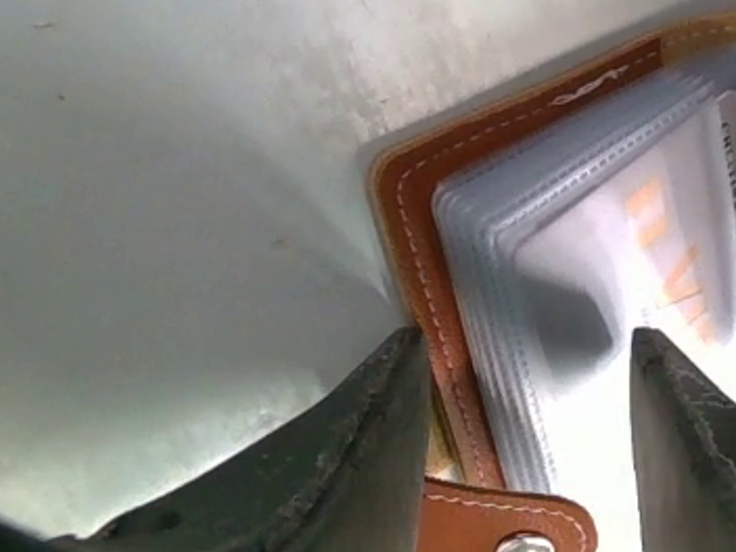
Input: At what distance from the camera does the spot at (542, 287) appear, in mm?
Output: Roughly 138 mm.
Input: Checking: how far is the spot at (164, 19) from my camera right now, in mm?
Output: Approximately 115 mm.
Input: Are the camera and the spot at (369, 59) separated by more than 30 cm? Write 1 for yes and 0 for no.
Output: 0
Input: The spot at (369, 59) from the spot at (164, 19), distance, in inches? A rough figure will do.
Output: Roughly 1 in.
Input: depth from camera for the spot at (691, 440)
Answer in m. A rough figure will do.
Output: 0.09 m from the camera.
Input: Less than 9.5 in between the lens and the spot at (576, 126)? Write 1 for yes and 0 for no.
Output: 1
